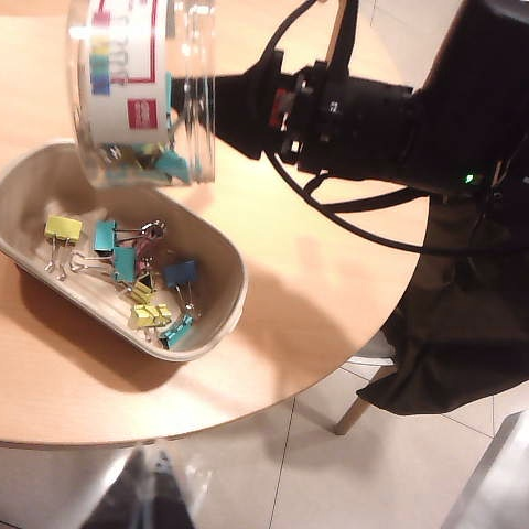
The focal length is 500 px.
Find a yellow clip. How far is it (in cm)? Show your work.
Location: (64, 228)
Opposite edges: (45, 225), (80, 232)
Size in pixels = √((80 − 45)² + (232 − 225)²) = 36 px
Real size ≈ 2.6 cm
Depth = focal length × real size ÷ size in pixels = 500 × 2.6 ÷ 36 = 36.1 cm
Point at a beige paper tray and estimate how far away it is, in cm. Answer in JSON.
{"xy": [46, 184], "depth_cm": 37.8}
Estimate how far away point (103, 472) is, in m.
1.04
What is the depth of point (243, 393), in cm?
38.0
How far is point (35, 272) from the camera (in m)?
0.32
